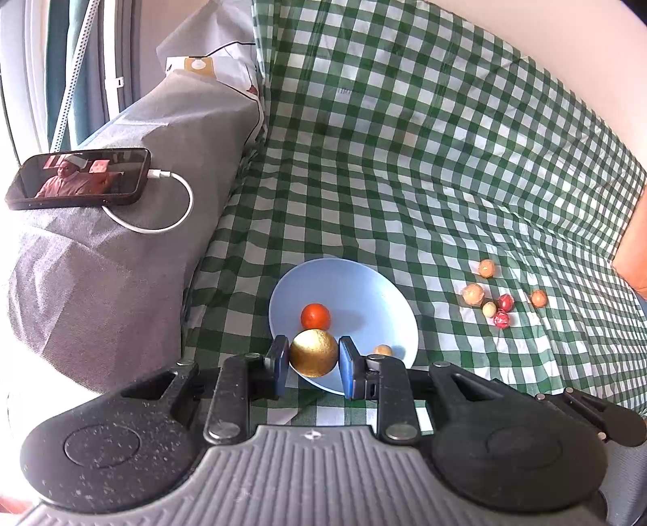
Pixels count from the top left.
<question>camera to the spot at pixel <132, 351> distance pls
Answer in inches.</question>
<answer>approx. 8.1 in</answer>
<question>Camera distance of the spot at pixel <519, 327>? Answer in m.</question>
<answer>approx. 0.467 m</answer>
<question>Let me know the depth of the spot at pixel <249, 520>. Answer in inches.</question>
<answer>approx. 1.4 in</answer>
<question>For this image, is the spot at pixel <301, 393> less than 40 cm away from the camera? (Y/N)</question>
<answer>Y</answer>
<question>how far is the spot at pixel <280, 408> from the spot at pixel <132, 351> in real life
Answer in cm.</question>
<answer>approx. 16.9 cm</answer>
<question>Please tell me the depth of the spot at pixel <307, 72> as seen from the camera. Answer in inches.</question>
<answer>approx. 21.5 in</answer>
